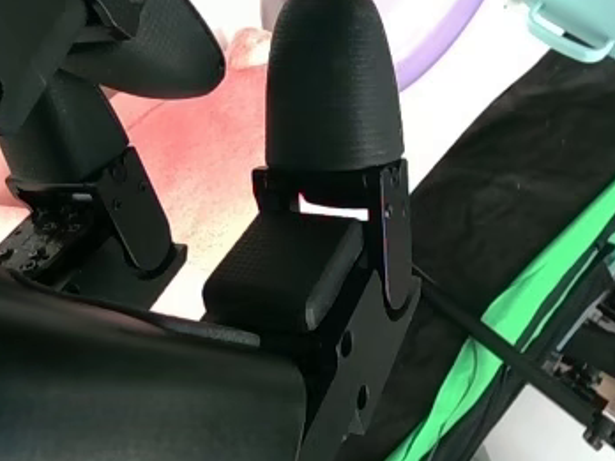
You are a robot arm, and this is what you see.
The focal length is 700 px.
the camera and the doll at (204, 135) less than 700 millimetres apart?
yes

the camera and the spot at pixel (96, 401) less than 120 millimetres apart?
yes

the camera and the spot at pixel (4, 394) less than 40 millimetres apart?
no

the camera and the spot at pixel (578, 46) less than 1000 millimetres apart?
yes

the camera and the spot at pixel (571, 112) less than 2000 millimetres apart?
yes

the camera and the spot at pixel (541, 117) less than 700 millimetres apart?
no

